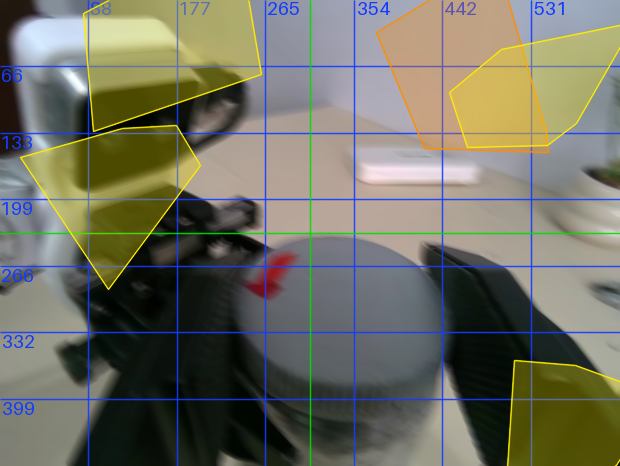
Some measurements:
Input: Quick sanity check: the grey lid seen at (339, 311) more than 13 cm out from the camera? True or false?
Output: False
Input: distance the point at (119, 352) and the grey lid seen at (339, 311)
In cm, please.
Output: ~8.0 cm
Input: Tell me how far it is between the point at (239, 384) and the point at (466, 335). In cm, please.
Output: ~5.4 cm
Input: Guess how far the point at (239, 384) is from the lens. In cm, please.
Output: ~9.3 cm
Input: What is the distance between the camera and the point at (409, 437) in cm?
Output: ~8.2 cm
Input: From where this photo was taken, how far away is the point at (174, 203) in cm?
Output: ~14.7 cm
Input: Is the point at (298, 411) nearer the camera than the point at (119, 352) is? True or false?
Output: True
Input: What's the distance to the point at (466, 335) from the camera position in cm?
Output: ~7.8 cm
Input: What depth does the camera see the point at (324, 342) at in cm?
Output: ~7.6 cm
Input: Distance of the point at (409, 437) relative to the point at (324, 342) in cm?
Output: ~3.0 cm
